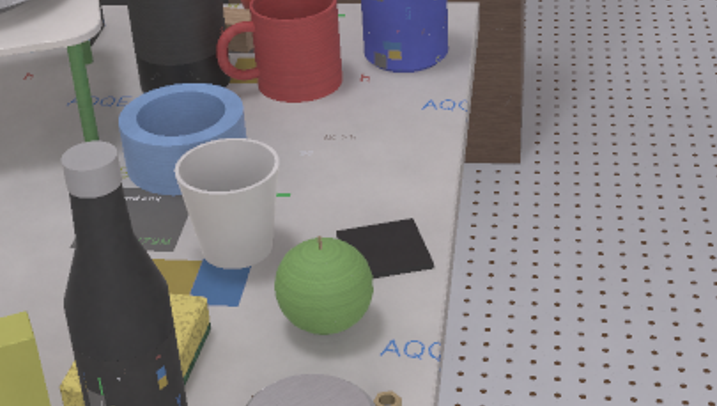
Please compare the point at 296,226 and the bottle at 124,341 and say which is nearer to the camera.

The bottle at 124,341

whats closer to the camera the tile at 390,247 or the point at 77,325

The point at 77,325

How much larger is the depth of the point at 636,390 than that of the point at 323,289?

111.1 centimetres

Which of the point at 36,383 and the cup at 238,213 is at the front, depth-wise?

The point at 36,383

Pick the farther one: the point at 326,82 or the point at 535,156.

The point at 535,156

